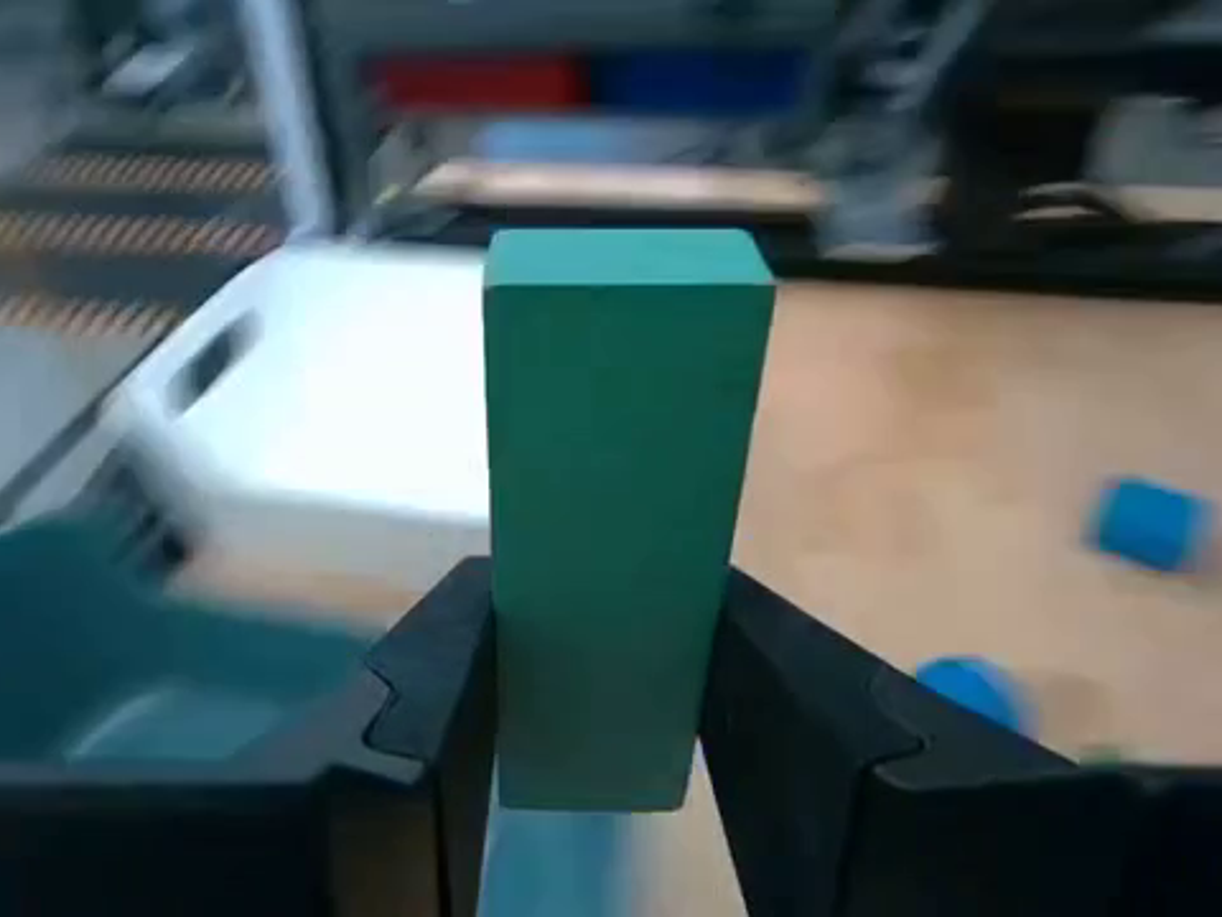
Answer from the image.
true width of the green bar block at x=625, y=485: 2.4 centimeters
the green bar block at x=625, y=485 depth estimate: 8.0 centimeters
